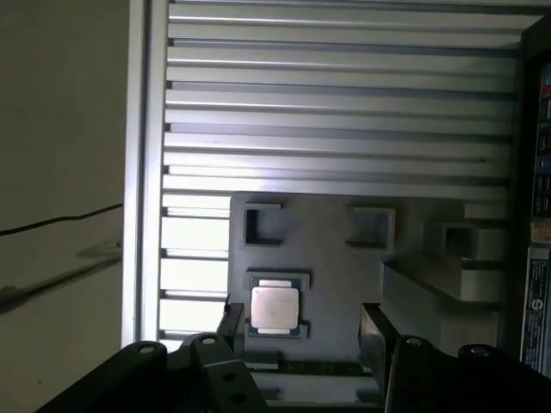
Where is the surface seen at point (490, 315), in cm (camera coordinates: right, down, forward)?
(11.3, 5.5, 17.8)

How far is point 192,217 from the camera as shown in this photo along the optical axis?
0.322 metres

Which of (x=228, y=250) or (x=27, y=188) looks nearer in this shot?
(x=228, y=250)

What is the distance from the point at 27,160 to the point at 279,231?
1.180 m

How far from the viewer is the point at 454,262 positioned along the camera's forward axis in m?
0.315

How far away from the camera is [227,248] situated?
32.0 cm

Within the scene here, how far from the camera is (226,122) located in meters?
0.317

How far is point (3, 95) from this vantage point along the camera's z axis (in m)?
1.119

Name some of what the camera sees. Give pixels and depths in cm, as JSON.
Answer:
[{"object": "cpu", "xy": [274, 306], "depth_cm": 30.1}, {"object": "grey tray", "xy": [336, 275], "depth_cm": 31.5}]

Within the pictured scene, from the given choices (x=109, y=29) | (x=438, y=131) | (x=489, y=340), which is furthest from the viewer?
(x=109, y=29)

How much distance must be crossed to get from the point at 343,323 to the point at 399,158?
0.163 m

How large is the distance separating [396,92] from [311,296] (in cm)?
20.5

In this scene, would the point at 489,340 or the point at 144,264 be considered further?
the point at 144,264

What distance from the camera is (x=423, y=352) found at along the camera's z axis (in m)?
0.101

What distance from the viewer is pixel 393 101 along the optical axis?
0.313 metres

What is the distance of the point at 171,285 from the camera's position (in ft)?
1.064

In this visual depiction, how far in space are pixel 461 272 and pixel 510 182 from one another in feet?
0.312

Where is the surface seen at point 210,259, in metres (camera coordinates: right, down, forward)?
(-0.062, 0.046, 0.323)
